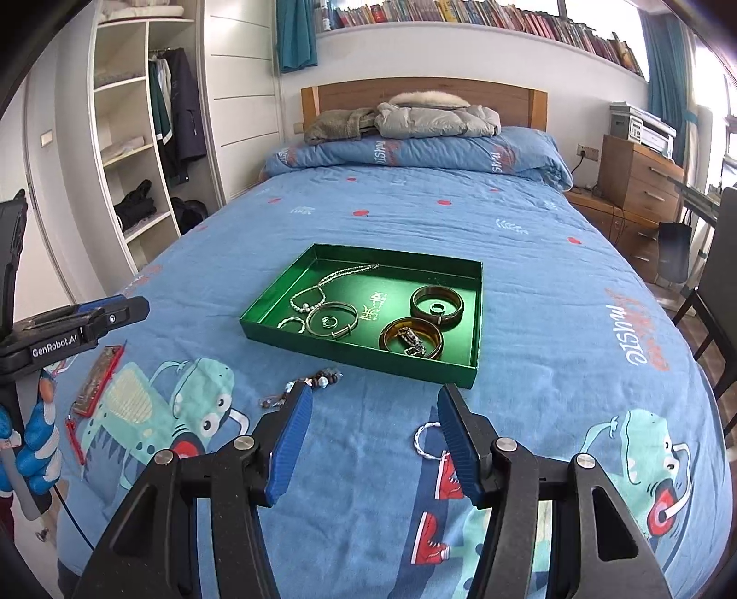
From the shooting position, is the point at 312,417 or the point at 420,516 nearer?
the point at 420,516

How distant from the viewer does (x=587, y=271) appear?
0.464 m

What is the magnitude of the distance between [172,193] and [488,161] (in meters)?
1.751

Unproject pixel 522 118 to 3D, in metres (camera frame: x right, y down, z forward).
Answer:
(0.880, -1.169, 1.226)

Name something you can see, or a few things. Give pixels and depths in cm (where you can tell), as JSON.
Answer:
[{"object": "bead bracelet", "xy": [318, 383]}, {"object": "watch", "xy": [412, 339], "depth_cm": 32.5}]

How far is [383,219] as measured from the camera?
2.168ft

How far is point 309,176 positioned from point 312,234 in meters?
0.705

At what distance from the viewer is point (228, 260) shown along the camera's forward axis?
560 mm

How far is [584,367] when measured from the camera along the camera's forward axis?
28.7 centimetres

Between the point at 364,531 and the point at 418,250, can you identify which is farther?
the point at 418,250

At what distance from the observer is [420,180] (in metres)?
0.972

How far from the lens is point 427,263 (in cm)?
45.2

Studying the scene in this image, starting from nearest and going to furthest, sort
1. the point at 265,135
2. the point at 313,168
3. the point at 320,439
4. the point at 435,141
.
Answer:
the point at 320,439
the point at 435,141
the point at 313,168
the point at 265,135

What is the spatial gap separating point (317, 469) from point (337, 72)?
6.736ft

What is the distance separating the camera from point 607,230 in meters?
1.157

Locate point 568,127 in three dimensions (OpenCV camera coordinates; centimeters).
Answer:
(122.4, -118.0, 118.7)

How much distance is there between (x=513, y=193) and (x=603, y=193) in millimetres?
1067

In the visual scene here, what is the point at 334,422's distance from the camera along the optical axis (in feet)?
0.883
